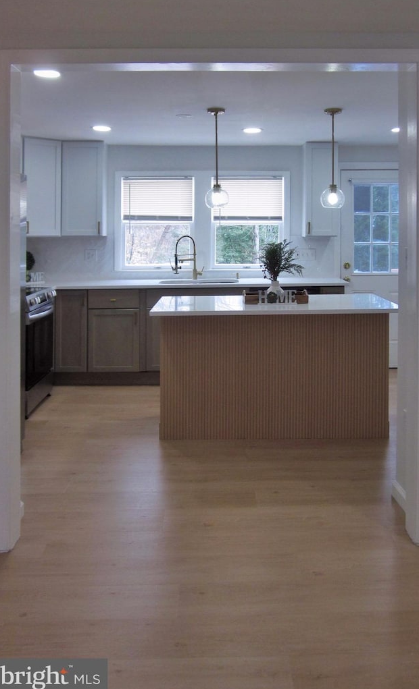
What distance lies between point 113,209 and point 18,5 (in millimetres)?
4322

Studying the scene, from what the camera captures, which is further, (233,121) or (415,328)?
(233,121)

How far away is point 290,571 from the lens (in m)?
2.58

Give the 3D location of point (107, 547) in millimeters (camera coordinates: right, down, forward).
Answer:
(-434, 863, 2799)

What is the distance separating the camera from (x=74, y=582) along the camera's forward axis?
8.18ft

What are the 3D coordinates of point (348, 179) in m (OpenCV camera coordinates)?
(1.42, -1.70, 6.76)

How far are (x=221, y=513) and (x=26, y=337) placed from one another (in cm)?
241

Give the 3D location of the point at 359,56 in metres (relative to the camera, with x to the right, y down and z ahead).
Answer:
(0.62, -1.19, 2.72)

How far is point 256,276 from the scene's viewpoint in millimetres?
6818

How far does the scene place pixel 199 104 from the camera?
481cm

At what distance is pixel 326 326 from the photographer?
443 cm

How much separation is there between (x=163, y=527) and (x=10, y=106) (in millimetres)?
1918

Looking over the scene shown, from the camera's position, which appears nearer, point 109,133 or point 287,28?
point 287,28

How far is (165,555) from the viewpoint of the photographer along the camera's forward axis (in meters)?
2.73

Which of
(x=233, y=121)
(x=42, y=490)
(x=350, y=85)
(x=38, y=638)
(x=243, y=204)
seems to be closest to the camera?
(x=38, y=638)

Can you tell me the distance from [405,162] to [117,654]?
92.0 inches

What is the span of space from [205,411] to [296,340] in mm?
780

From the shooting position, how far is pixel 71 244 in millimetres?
6758

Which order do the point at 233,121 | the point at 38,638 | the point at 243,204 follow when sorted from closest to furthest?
1. the point at 38,638
2. the point at 233,121
3. the point at 243,204

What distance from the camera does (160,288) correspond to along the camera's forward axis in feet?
20.3

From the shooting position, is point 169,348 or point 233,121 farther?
point 233,121

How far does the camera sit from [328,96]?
15.0ft

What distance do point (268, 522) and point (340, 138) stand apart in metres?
4.41
